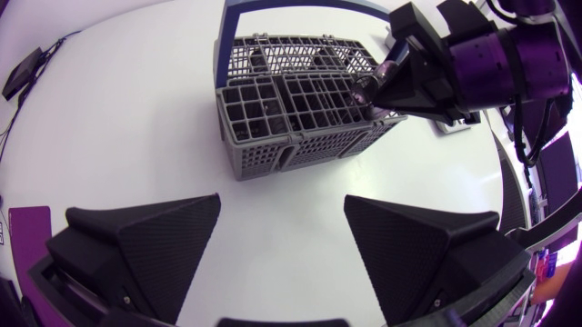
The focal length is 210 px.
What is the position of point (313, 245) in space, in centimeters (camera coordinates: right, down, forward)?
(4.2, 13.2, 25.5)

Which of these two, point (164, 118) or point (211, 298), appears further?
point (164, 118)

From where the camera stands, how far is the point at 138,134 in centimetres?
26.6

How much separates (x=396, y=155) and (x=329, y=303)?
0.283 metres

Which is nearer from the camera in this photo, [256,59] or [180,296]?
[180,296]

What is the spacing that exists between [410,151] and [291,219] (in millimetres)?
281

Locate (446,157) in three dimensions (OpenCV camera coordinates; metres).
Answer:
(0.401, 0.023, 0.385)

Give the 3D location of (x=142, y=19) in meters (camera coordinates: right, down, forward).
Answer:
(-0.385, -0.354, 0.385)

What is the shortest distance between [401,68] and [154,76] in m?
0.388

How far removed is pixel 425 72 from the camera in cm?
11.6

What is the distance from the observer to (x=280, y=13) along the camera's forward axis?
0.477 m

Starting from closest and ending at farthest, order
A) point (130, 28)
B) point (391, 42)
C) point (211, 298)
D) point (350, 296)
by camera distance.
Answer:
point (211, 298), point (350, 296), point (130, 28), point (391, 42)

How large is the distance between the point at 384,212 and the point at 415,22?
0.358ft

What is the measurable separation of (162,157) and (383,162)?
360 millimetres

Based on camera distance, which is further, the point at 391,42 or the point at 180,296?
the point at 391,42

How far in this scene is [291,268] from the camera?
237 millimetres

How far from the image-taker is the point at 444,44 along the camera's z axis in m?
0.105

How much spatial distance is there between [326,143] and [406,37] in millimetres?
147

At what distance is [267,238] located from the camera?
0.248m

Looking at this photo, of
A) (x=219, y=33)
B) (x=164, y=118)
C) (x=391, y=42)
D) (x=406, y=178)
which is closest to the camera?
(x=219, y=33)

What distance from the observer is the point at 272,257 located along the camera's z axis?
23.8cm

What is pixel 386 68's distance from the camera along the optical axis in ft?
0.694

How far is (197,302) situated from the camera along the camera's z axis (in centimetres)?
19.2
